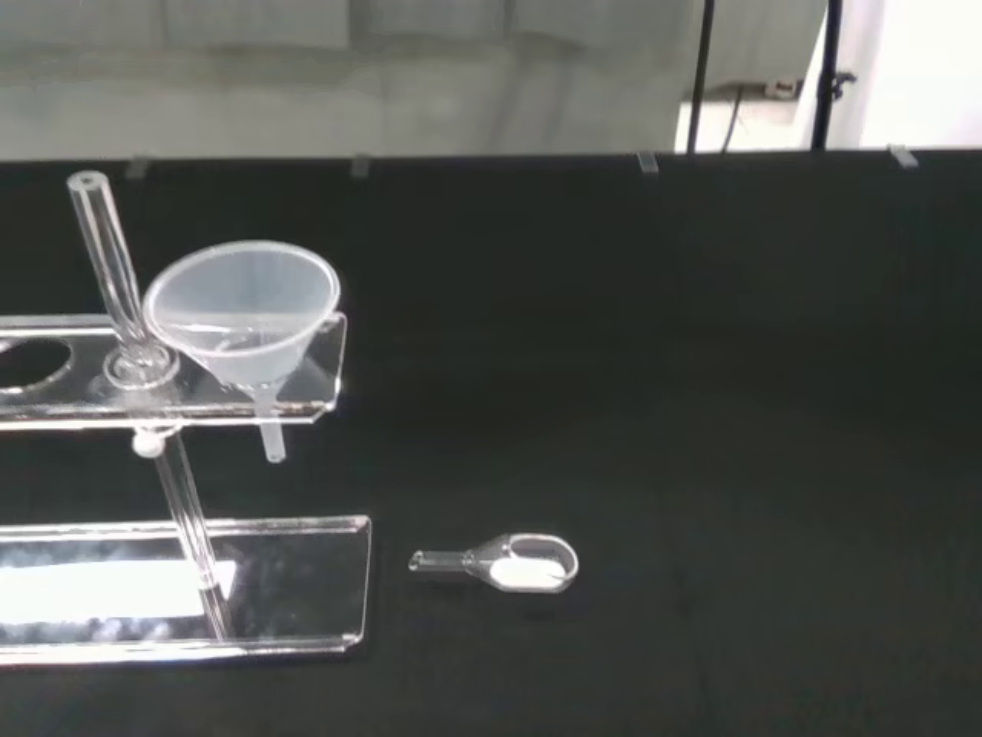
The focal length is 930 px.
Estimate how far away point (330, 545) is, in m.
0.61
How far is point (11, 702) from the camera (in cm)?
52.9
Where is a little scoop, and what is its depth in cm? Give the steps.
Position in the image: (523, 561)
Edge pixels: (412, 558), (577, 564)
Span in pixels = √((577 − 412)² + (564 − 558)²) = 165 px
Actual span ≈ 10.6 cm
Distance from the camera = focal length × actual span ÷ span in pixels = 930 × 10.6 ÷ 165 = 59.7 cm
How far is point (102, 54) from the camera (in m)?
1.34
